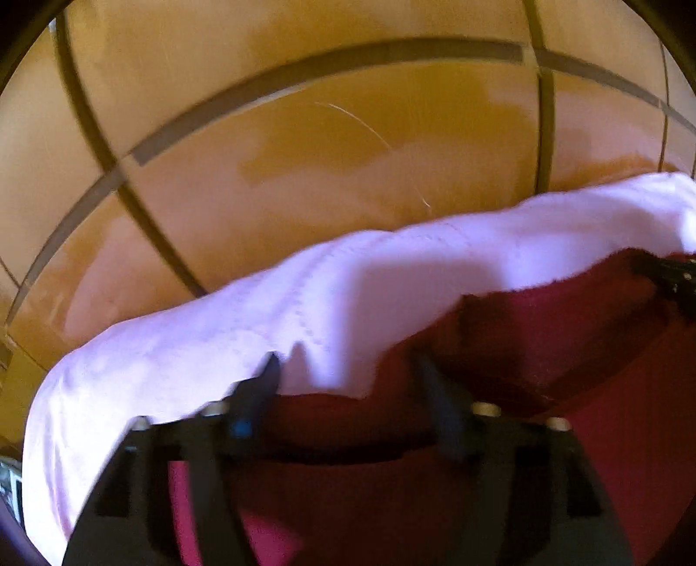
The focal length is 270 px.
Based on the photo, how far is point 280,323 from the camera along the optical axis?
14.6 centimetres

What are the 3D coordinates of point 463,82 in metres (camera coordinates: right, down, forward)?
(0.098, -0.173, 0.158)

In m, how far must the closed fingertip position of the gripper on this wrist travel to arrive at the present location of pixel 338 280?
0.05

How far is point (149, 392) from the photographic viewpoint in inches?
5.40

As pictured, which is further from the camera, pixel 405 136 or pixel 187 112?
pixel 405 136

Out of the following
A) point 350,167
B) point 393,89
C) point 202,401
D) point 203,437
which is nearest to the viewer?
point 203,437

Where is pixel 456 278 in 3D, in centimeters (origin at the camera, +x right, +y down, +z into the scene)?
(5.9, -0.5, 13.5)

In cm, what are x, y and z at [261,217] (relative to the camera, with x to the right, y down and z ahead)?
(-7.8, -6.4, 22.8)

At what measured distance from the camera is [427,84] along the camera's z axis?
6.34 inches

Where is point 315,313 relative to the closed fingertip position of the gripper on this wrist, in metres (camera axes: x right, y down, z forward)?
(-0.017, -0.021, 0.014)

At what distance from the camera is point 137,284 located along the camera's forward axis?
24.3 cm

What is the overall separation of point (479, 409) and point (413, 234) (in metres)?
0.12

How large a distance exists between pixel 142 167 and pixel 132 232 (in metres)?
0.08

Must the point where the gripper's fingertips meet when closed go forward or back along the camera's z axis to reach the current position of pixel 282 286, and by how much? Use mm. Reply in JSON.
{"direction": "forward", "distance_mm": 34}

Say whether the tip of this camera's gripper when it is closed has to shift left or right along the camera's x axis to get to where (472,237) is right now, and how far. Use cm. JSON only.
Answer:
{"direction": "right", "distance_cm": 7.7}

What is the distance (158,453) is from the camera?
0.06m

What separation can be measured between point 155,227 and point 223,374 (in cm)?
17.6

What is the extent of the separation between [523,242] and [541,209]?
0.173 ft

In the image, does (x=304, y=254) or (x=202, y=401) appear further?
(x=304, y=254)

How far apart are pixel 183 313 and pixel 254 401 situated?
135 millimetres

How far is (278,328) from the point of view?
0.14 m

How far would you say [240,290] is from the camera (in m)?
0.17

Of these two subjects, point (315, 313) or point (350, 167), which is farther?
point (350, 167)

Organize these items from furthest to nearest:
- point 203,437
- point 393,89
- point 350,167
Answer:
1. point 350,167
2. point 393,89
3. point 203,437

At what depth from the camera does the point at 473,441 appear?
6.0 centimetres

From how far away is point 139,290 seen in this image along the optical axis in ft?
0.81

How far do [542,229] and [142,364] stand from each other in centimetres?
30.4
